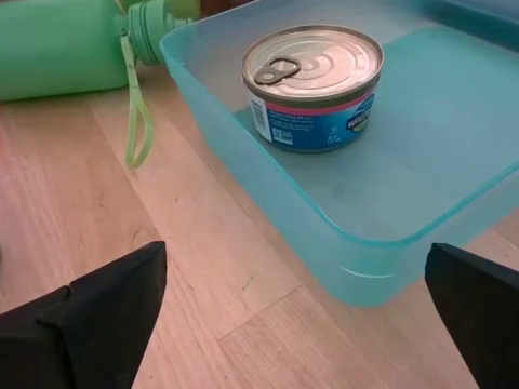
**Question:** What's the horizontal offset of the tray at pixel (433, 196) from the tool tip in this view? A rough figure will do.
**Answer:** Right 3 inches.

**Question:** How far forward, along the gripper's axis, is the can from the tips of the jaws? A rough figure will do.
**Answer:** Roughly 4 inches.

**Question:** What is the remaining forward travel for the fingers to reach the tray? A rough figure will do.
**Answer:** Roughly 3 inches.

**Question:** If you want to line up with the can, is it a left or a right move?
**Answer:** Right.

